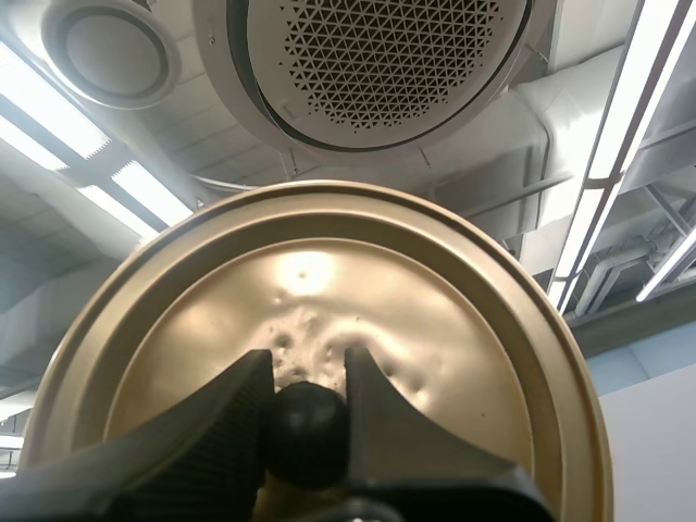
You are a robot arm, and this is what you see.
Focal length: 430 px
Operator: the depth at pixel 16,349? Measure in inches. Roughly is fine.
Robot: 93 in
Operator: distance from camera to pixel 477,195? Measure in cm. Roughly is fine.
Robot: 215 cm
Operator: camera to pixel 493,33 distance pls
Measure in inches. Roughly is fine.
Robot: 48 in
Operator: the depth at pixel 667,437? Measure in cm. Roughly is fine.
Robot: 49 cm
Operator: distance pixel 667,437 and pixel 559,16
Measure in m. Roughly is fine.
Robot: 1.92 m
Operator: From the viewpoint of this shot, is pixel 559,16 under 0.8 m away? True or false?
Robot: False
